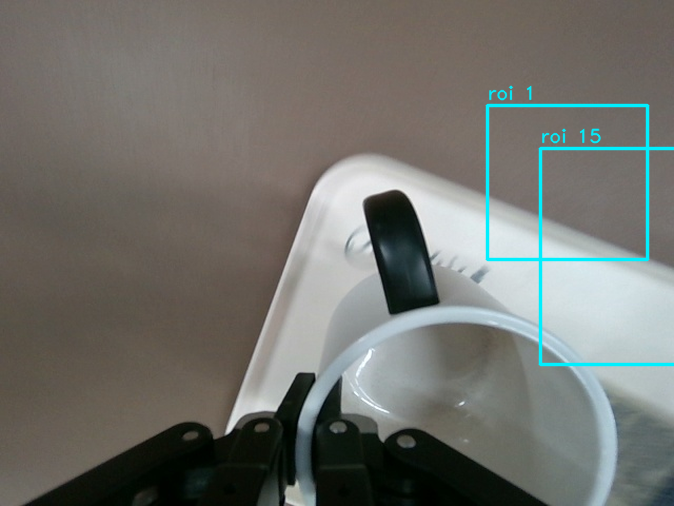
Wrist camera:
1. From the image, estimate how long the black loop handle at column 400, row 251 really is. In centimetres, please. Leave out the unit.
3.4
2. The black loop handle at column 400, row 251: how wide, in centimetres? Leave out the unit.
1.4
